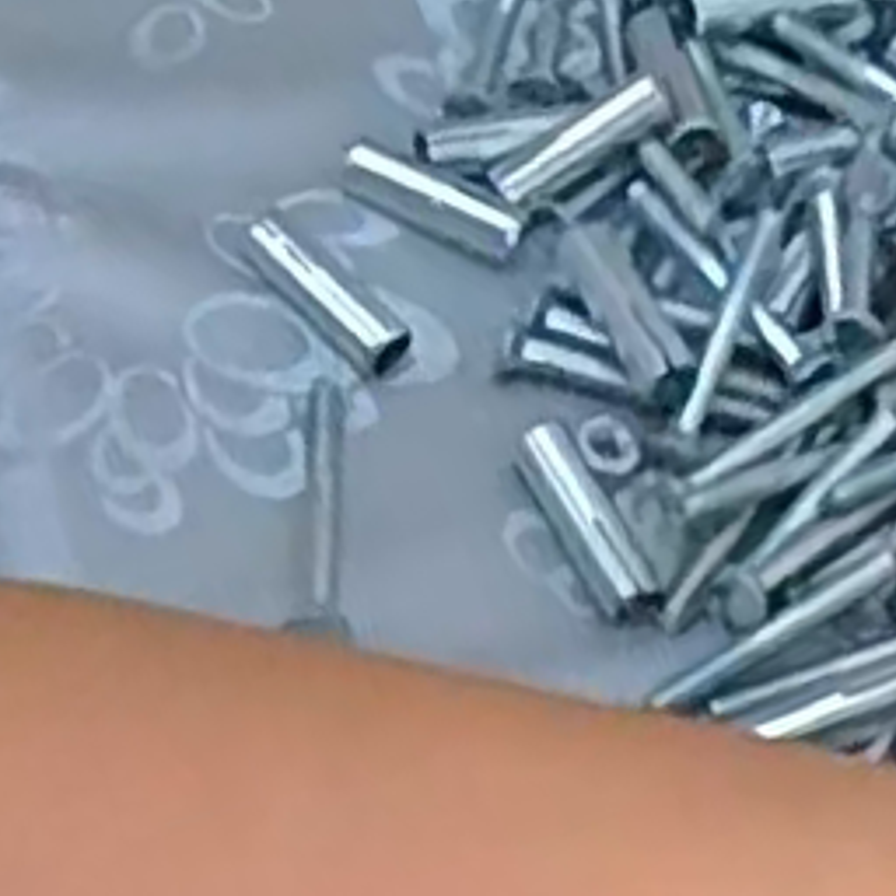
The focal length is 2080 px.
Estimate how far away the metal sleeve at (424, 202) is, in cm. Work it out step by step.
Endpoints: (345, 158), (520, 242)
Real size ≈ 4.0 cm
Apparent size = √((520 - 345)² + (242 - 158)²) = 194 px
Depth = focal length × real size / apparent size = 2080 × 4.0 / 194 = 42.9 cm
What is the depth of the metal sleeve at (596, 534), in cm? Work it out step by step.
Endpoints: (530, 428), (636, 607)
Real size ≈ 3.8 cm
Apparent size = √((636 - 530)² + (607 - 428)²) = 208 px
Depth = focal length × real size / apparent size = 2080 × 3.8 / 208 = 38.0 cm
